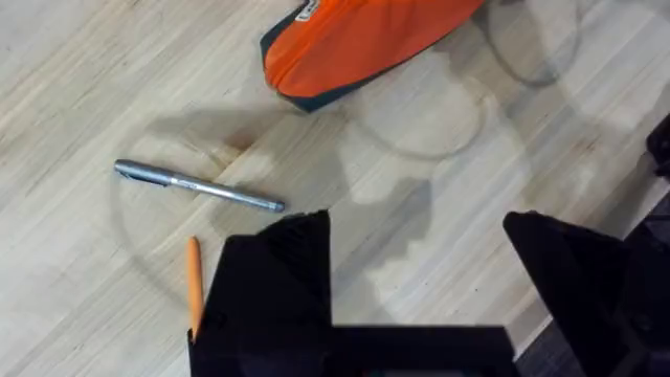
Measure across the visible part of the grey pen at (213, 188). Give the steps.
True size ≈ 14.3 cm
Opposite edges: (114, 165), (285, 206)
Size in pixels = √((285 − 114)² + (206 − 165)²) = 176 px
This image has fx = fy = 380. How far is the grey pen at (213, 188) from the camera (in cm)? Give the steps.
Distance from the camera = focal length × true size / size in pixels = 380 × 14.3 / 176 = 30.9 cm
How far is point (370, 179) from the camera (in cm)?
36.5
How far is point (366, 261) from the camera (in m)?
0.370
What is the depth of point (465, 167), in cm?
38.5
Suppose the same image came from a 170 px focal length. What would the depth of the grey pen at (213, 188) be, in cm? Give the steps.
Distance from the camera = focal length × true size / size in pixels = 170 × 14.3 / 176 = 13.8 cm
